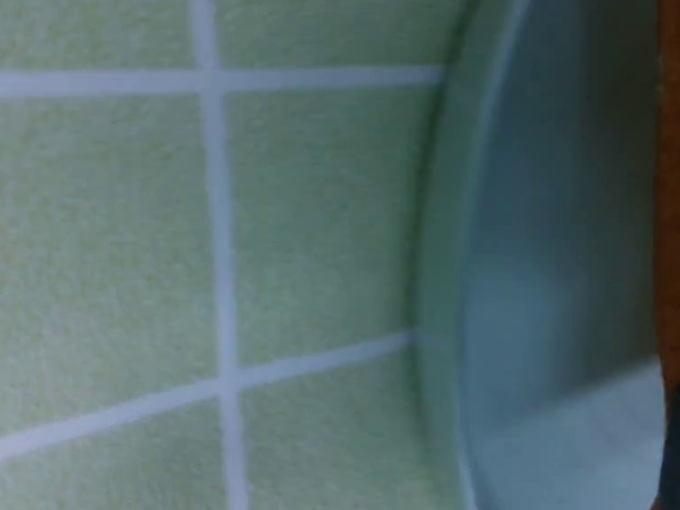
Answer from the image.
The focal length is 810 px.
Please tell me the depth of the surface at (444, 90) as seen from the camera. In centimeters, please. Estimated at 11.6 cm.
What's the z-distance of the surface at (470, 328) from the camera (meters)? The camera is 0.122 m from the surface at (470, 328).
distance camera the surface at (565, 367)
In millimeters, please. 136 mm from the camera.
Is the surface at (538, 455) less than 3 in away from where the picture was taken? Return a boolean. false
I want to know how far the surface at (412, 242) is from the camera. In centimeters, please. I'd estimate 11.8 cm.
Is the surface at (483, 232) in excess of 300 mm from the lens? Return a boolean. false
